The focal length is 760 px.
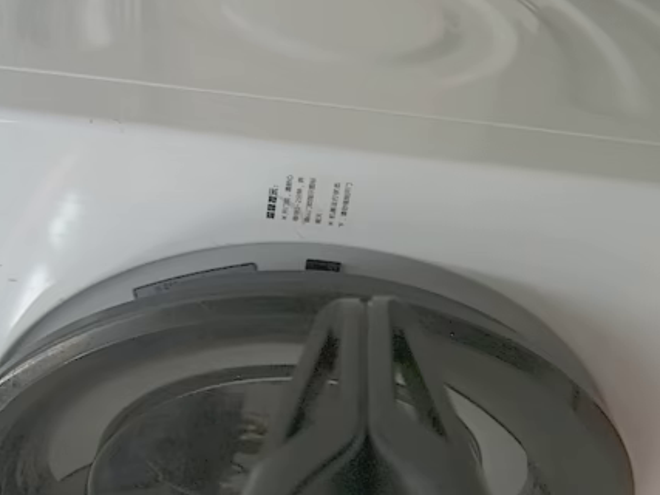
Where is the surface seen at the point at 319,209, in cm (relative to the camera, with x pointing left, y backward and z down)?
(0.6, -42.2, -2.2)

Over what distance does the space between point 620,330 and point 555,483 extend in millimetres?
113

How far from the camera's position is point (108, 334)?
1.385 ft

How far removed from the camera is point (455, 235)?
43.0 centimetres

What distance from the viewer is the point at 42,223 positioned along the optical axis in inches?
16.96

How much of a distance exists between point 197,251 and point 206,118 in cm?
7.9

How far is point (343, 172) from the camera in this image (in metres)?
0.408

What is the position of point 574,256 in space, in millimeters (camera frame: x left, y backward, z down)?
(-140, -437, 4)

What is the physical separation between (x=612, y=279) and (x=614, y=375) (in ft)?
0.263

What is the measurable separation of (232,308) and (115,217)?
0.286 feet

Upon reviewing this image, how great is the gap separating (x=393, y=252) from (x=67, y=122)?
0.629 feet

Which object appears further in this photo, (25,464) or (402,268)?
(25,464)

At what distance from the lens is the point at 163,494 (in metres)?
0.585

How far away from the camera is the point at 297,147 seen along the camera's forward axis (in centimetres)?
40.1

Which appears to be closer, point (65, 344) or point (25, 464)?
point (65, 344)

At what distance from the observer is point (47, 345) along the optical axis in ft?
1.412

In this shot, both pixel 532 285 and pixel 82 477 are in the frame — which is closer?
pixel 532 285

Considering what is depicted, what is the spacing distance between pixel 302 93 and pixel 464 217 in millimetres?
119

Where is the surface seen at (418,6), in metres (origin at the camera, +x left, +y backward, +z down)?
(-0.070, -0.593, -0.193)

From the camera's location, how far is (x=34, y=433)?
1.581 feet

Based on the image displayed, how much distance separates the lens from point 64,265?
17.64 inches
